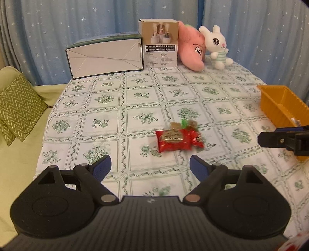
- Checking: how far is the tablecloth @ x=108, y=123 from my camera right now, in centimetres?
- 31.0 centimetres
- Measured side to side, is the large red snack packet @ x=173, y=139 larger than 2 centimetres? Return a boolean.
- true
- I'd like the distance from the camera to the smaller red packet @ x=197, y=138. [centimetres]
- 25.2 centimetres
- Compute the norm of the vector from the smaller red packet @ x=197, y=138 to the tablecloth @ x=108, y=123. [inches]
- 7.4 inches
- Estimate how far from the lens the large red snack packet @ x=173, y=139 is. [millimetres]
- 242 millimetres
